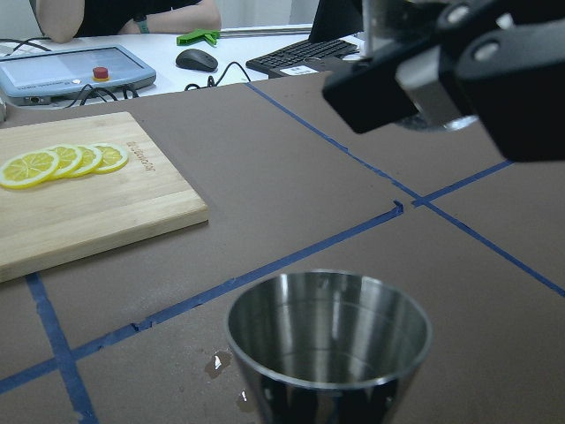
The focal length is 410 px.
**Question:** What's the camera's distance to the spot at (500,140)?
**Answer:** It's roughly 85 mm from the lens.

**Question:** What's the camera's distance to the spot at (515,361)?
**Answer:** It's roughly 319 mm from the lens.

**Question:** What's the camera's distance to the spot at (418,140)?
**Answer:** It's roughly 625 mm from the lens.

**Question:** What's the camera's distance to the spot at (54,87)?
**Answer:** It's roughly 793 mm from the lens.

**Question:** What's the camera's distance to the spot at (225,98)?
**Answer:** It's roughly 665 mm from the lens.

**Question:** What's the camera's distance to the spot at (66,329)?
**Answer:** It's roughly 296 mm from the lens.

